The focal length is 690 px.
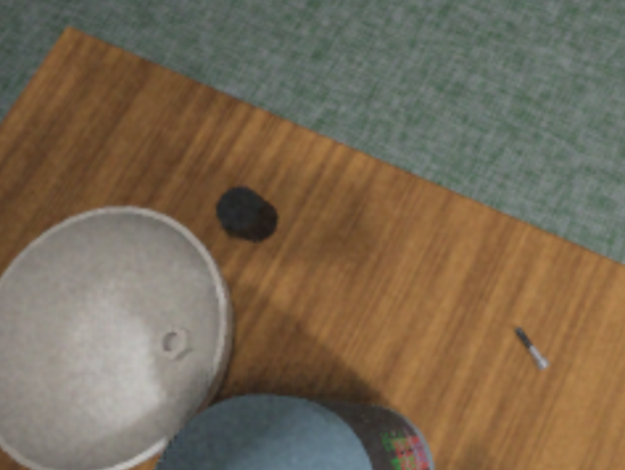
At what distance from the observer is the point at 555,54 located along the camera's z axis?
134.3 centimetres

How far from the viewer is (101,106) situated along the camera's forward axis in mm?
456

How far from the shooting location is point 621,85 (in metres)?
1.281

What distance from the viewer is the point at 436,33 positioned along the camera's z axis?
1.442 metres

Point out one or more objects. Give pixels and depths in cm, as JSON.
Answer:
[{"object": "cap", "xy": [246, 215], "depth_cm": 37.3}, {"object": "bowl", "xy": [96, 341], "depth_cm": 40.8}, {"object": "nut", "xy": [167, 339], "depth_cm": 39.0}]

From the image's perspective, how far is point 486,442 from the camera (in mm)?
331

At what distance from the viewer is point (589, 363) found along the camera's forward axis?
0.324m

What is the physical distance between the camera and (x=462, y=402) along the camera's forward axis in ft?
1.114
